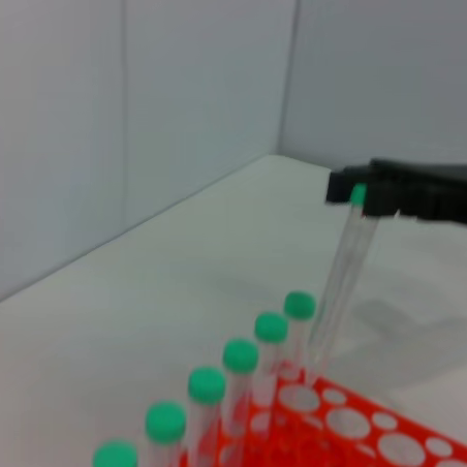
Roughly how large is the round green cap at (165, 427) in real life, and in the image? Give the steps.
Actual size ≈ 2.0 cm
Opposite edges: (165, 402), (165, 443)
Apparent size = 443 - 402 = 41 px
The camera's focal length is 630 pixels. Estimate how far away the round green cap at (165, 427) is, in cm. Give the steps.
Distance = focal length · actual size / apparent size = 630 · 2.0 / 41 = 30.7 cm
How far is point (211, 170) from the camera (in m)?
0.859
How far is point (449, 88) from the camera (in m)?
0.843
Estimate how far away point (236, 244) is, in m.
0.737
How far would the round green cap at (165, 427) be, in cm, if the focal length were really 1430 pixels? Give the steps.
Distance = focal length · actual size / apparent size = 1430 · 2.0 / 41 = 69.8 cm
